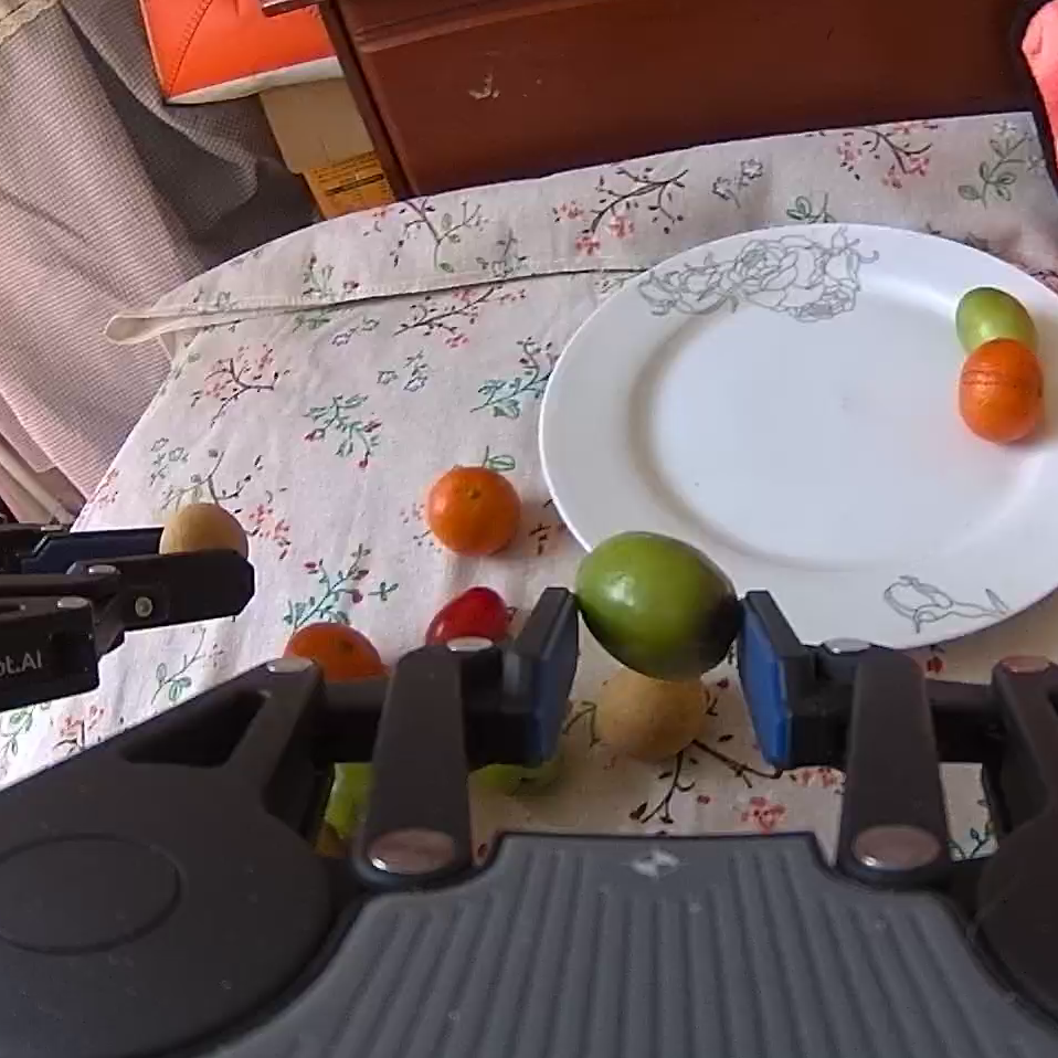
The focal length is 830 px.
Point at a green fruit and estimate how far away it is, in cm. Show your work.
Pixel: (660, 607)
Endpoints: (599, 545), (716, 663)
Span in pixels = sqrt((716 - 599)^2 + (663 - 545)^2) = 166 px
Real span: about 3.0 cm
Distance from the camera = focal length * real span / span in pixels = 830 * 3.0 / 166 = 15.0 cm
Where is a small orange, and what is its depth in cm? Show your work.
Pixel: (471, 508)
Endpoints: (424, 510), (520, 510)
Span in pixels = 520 - 424 = 96 px
Real span: about 3.2 cm
Distance from the camera = focal length * real span / span in pixels = 830 * 3.2 / 96 = 27.7 cm
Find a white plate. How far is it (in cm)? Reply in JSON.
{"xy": [752, 403], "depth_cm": 29.1}
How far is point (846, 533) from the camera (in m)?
0.244
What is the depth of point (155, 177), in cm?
49.4
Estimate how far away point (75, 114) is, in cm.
43.1
